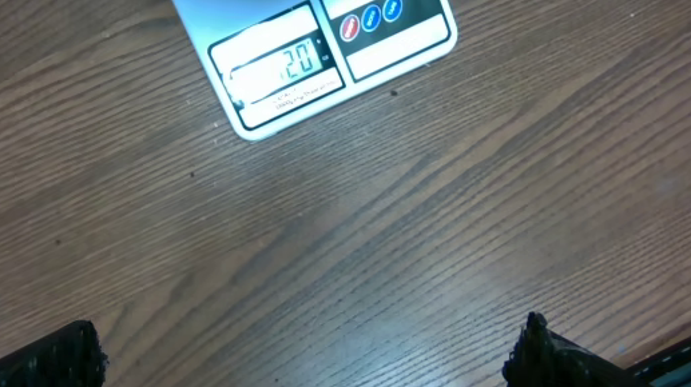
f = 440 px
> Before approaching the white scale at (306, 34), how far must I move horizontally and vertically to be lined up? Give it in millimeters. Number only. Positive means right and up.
-5, +44
